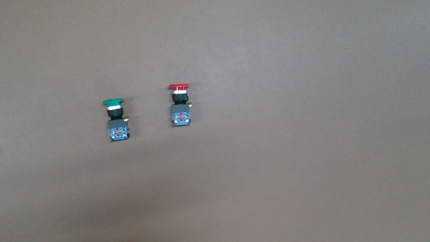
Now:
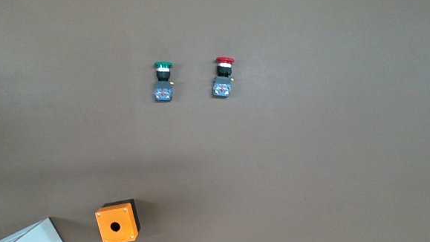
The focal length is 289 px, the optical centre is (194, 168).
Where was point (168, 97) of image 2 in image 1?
[124, 136]
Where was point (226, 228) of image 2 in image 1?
out of view
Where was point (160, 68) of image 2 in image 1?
[110, 107]
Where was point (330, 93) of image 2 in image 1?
[297, 102]
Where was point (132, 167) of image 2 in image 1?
[101, 213]
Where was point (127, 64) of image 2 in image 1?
[74, 106]
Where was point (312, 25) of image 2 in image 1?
[266, 33]
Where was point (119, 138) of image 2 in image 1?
[81, 185]
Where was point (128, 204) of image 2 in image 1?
out of view
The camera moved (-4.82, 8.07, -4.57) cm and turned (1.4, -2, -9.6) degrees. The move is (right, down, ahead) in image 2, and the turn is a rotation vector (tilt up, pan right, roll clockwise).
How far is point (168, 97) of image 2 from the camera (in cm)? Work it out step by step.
Match in image 1: (124, 136)
Lens distortion: small
Without the rotation = (124, 136) rotated by (-1.4, 2, 9.6) degrees = (140, 133)
Parallax in y = 133 - 97 = 36 px
Pixels from centre = 133 - 168 = -35 px
Depth = (focal length × move down - pixels from centre × move ahead) / parallax = (289 × 8.07 - (-35) × (-4.57)) / 36 = (2332.23 - 159.95) / 36 = 2172.28 / 36 = 60.3 cm
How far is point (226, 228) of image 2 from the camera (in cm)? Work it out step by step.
Match in image 1: out of view, so can't triangulate
Depth ≈ 68.7 cm
